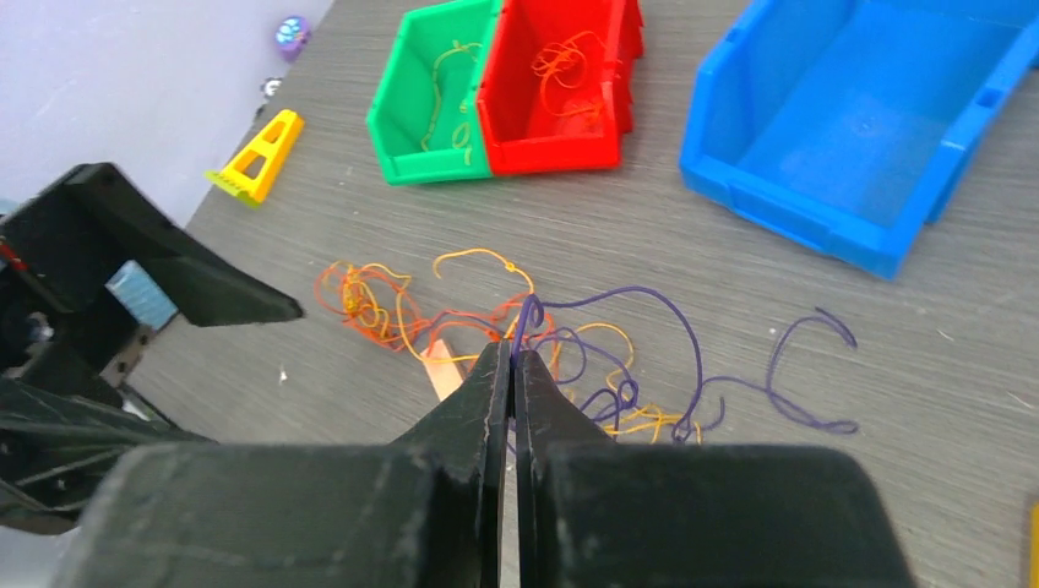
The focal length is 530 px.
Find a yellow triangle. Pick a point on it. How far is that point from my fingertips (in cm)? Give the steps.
Where the fingertips would meet: at (511, 355), depth ≈ 14.9 cm
Yellow triangle: at (243, 184), depth ≈ 66.1 cm
Ahead = object depth - fingertip depth = 66.1 - 14.9 = 51.2 cm
Right of the fingertips ≈ -34.8 cm
Down from the fingertips ≈ -15.7 cm
Distance = √(ahead² + right² + down²) = √(51.2² + (-34.8)² + (-15.7)²) = 63.9 cm
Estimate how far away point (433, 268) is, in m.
0.505
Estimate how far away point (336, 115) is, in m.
0.672
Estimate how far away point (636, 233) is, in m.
0.432
